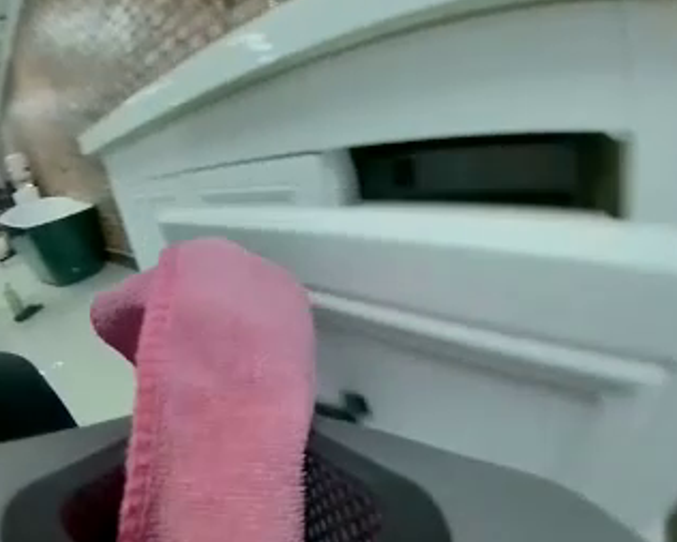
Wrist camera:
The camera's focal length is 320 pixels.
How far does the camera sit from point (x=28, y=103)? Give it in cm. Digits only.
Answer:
203.0
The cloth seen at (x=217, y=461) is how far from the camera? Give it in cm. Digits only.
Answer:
7.1
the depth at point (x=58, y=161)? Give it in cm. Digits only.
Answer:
208.0
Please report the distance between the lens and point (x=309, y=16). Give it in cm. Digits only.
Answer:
24.3
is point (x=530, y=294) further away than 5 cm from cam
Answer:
yes
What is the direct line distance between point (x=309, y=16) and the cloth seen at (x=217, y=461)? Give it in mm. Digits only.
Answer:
324
